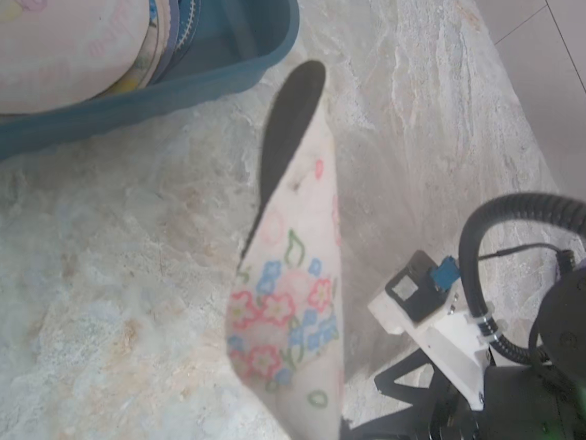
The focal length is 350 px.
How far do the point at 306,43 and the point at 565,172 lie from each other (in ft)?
1.48

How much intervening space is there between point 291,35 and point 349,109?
4.49 inches

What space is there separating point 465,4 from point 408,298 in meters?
0.42

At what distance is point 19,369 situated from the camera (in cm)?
24.5

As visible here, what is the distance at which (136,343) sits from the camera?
0.27 metres

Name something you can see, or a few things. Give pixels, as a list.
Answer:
- cream flowered coaster (289, 304)
- storage box (66, 129)

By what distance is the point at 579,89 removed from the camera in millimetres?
453

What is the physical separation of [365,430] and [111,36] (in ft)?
1.14

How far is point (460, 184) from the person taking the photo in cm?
39.7

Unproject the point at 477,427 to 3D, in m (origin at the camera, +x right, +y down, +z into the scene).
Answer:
(0.116, 0.122, 0.205)

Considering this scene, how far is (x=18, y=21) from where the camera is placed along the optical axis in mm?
259

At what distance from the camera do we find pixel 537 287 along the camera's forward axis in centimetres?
41.8

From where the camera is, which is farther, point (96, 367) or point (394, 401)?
point (394, 401)

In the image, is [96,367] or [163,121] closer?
[96,367]

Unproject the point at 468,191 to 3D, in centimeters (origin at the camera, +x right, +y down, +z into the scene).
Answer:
(21.3, -3.1, 40.0)

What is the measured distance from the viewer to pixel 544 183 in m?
0.45

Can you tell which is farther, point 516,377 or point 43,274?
point 43,274

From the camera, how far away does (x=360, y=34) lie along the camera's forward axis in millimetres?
379
